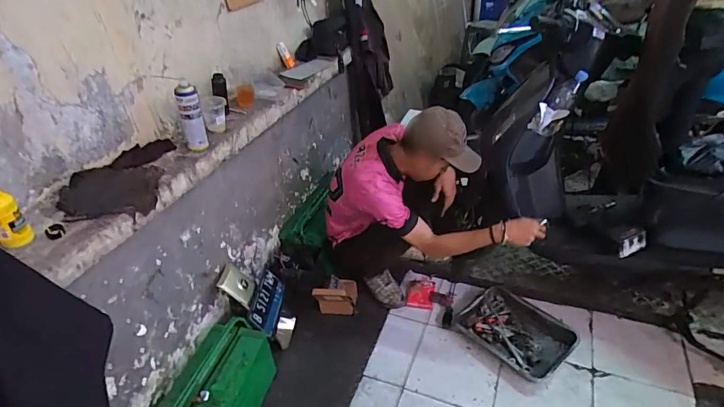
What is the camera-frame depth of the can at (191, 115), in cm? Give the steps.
Edges: (182, 79), (199, 151)
True size parallel to the image plane ≈ 22.8 cm
Size in pixels = √((199 − 182)² + (151 − 79)²) = 74 px
Focal length ≈ 420 px
Depth = focal length × true size ÷ size in pixels = 420 × 22.8 ÷ 74 = 129.4 cm
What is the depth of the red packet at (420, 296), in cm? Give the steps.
Edges: (420, 279), (420, 309)
True size parallel to the image plane ≈ 12.5 cm
Size in pixels = 309 − 279 = 30 px
Depth = focal length × true size ÷ size in pixels = 420 × 12.5 ÷ 30 = 175.0 cm
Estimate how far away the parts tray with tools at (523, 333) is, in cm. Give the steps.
Edges: (473, 299), (561, 362)
True size parallel to the image plane ≈ 41.3 cm
Size in pixels = √((561 − 473)² + (362 − 299)²) = 108 px
Depth = focal length × true size ÷ size in pixels = 420 × 41.3 ÷ 108 = 160.6 cm
